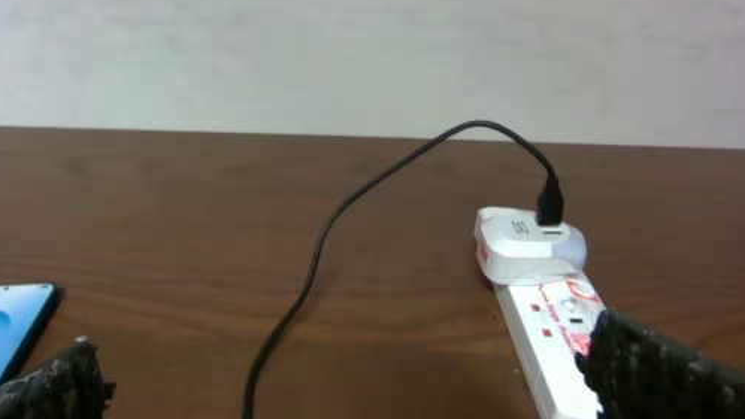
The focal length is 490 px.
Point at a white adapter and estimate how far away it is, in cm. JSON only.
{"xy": [532, 257], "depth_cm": 32.4}
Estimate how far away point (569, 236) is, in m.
0.332
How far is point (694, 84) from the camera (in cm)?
56.5
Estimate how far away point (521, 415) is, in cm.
28.0
